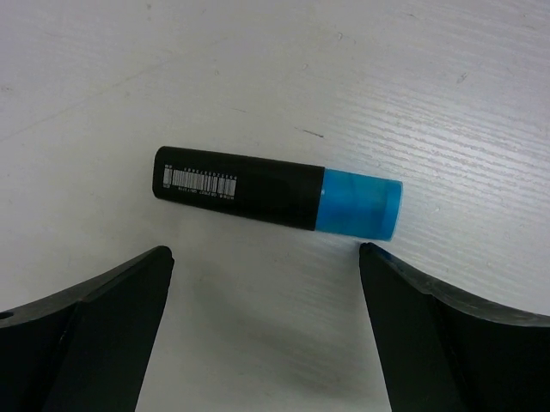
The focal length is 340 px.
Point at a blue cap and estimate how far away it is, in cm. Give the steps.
Pixel: (359, 205)
Opposite edges: (320, 199), (398, 212)
Apparent size = √((398 − 320)² + (212 − 199)²) = 79 px
Physical size ≈ 3.0 cm
Distance = focal length × physical size / apparent size = 340 × 3.0 / 79 = 12.9 cm
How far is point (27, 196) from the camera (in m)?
0.161
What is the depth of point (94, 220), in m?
0.159
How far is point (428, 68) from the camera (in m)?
0.142
